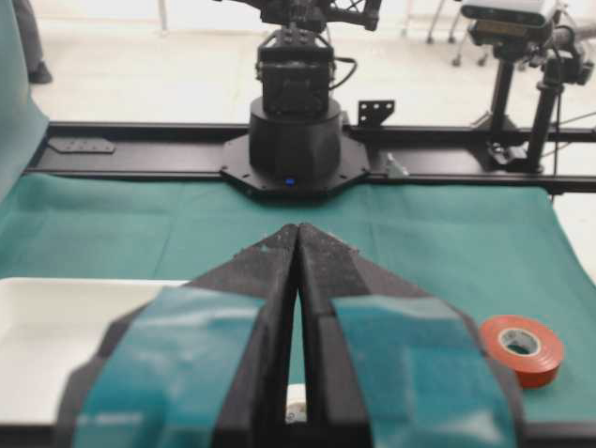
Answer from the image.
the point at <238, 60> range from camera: 158.3 in.
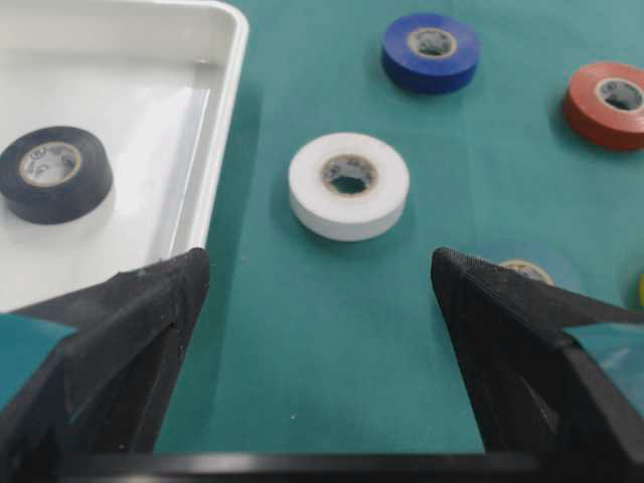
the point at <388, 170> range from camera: 16.0 in.
